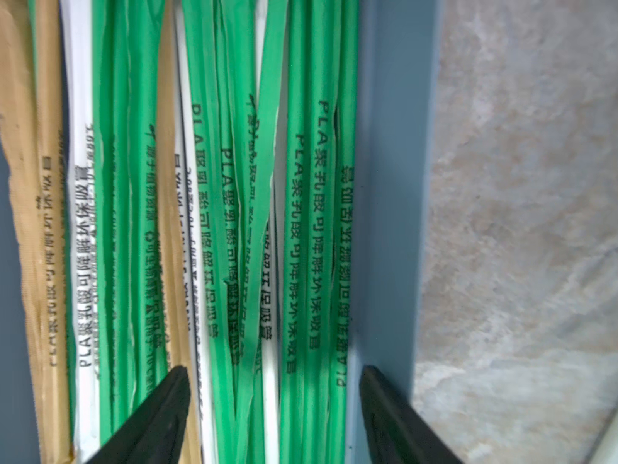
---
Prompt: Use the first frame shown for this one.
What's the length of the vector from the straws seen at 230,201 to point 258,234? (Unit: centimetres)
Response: 1.7 cm.

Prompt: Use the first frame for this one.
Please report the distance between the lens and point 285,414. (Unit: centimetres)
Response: 11.4 cm.

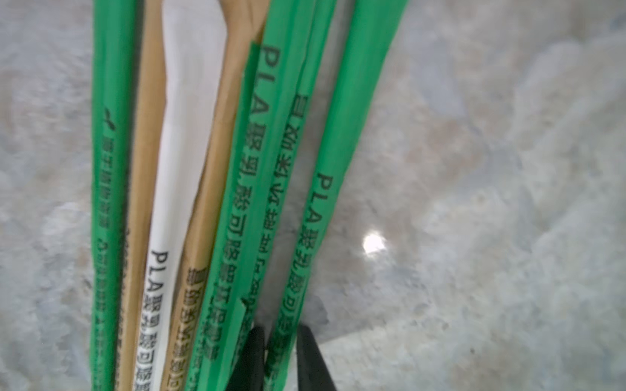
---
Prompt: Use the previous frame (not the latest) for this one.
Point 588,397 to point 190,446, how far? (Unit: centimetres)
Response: 15.9 cm.

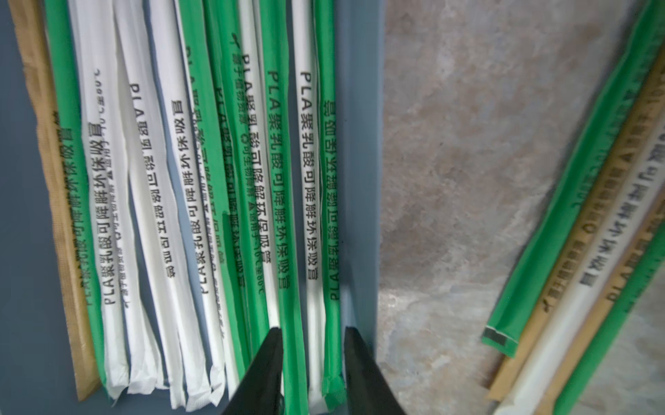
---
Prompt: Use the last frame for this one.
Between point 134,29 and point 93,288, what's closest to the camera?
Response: Point 134,29.

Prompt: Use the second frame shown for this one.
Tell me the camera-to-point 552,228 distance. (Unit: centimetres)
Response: 8.6 cm.

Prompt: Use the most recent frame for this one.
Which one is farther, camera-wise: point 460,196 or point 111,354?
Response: Point 111,354.

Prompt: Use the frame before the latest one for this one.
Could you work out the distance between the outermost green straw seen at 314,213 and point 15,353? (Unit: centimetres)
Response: 13.3 cm.

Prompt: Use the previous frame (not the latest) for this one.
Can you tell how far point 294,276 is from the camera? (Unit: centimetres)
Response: 8.3 cm.

